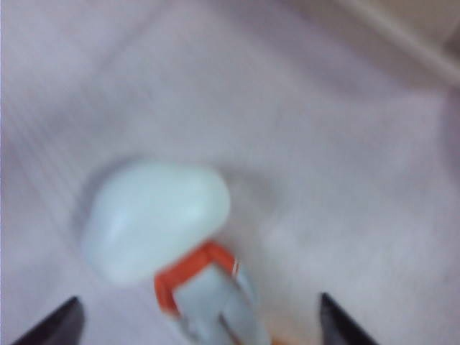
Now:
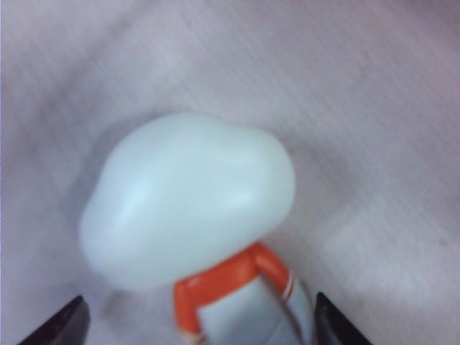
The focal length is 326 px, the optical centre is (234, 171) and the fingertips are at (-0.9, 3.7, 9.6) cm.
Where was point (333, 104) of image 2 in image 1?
[259, 143]
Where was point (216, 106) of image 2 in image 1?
[174, 149]
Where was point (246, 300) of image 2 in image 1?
[204, 280]
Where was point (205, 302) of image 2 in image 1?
[176, 284]
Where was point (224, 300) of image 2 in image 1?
[189, 281]
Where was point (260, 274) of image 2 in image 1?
[213, 261]
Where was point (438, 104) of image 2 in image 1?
[332, 139]
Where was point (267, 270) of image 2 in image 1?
[217, 259]
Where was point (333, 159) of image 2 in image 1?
[262, 180]
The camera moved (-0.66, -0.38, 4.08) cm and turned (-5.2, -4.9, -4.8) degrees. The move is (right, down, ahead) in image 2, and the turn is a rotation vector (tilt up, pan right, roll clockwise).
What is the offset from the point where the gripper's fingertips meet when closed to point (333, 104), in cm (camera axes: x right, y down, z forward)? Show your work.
Match in image 1: (259, 143)
Lens distortion: small
Without the rotation = (259, 143) rotated by (5.2, 4.9, 4.8) degrees = (291, 116)
Parallax in x = 291 - 333 = -42 px
Pixels from centre = 291 - 234 = 57 px
Depth = (focal length * move right - pixels from centre * move ahead) / parallax = (326 * (-0.66) - 57 * 4.08) / (-42) = (-215.16 - 232.56) / (-42) = -447.72 / (-42) = 10.7 cm
Right of the camera = (x - centre x) * depth / focal length = (333 - 234) * 10.7 / 326 = 3.2 cm
Down from the camera = (y - centre y) * depth / focal length = (104 - 171) * 10.7 / 326 = -2.2 cm
From the fingertips = (right, down, depth) - fingertips = (3.2, -2.2, 10.7) - (-0.9, 3.7, 9.6) = (4.1, -5.9, 1.1) cm
If I closed now, would that point be between the fingertips? no
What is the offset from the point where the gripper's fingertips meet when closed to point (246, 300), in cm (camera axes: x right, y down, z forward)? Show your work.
Match in image 1: (204, 280)
Lens distortion: small
Without the rotation = (204, 280) rotated by (5.2, 4.9, 4.8) degrees = (225, 246)
Parallax in y = 246 - 300 = -54 px
Pixels from centre = 246 - 171 = 75 px
Depth = (focal length * move down - pixels from centre * move ahead) / parallax = (326 * (-0.38) - 75 * 4.08) / (-54) = (-123.88 - 306) / (-54) = -429.88 / (-54) = 8.0 cm
Right of the camera = (x - centre x) * depth / focal length = (246 - 234) * 8.0 / 326 = 0.3 cm
Down from the camera = (y - centre y) * depth / focal length = (300 - 171) * 8.0 / 326 = 3.2 cm
From the fingertips = (right, down, depth) - fingertips = (0.3, 3.2, 8.0) - (-0.9, 3.7, 9.6) = (1.2, -0.5, -1.6) cm
If I closed now, would that point be between the fingertips? maybe
